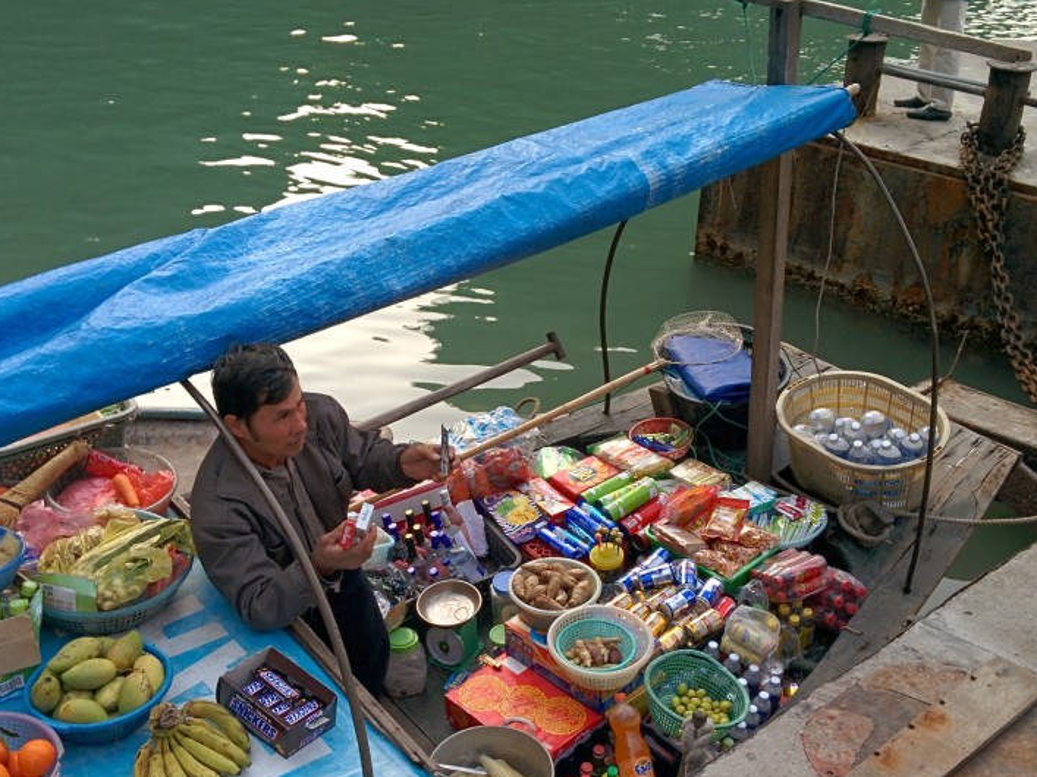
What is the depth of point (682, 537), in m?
4.848
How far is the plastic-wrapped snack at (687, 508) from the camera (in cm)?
503.5
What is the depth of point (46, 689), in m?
3.162
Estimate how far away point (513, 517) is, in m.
5.043
